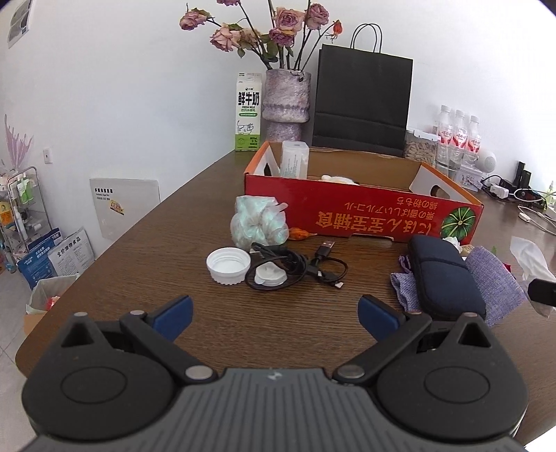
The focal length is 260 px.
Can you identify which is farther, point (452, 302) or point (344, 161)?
point (344, 161)

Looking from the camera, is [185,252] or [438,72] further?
[438,72]

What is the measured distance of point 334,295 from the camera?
233mm

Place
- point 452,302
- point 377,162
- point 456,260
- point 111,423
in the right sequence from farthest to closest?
point 377,162 → point 456,260 → point 452,302 → point 111,423

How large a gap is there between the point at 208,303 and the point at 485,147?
38.56 inches

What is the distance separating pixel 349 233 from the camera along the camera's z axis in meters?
0.317

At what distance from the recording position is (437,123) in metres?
0.639

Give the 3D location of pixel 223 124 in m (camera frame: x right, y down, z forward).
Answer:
(-0.174, -0.358, 0.803)

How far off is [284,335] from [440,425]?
164 millimetres

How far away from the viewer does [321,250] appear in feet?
0.903

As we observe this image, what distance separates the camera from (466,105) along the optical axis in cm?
61.0

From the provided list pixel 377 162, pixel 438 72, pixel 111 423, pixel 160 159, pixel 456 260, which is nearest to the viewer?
pixel 111 423

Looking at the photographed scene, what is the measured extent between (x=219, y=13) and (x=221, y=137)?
1.468 ft

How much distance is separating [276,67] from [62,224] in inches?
58.12

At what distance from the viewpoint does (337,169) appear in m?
0.501

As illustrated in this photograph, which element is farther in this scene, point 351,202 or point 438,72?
point 438,72

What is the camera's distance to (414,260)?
24.5 centimetres

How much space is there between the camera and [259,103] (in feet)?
2.193

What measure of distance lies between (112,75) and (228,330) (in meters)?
1.086

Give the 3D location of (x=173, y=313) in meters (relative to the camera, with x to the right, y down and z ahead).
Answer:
(-0.049, 0.039, 0.113)

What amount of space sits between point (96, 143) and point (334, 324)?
1191 mm

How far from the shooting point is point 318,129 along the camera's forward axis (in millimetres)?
657

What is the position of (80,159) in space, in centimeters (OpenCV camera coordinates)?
(-94.2, -35.3, 94.9)
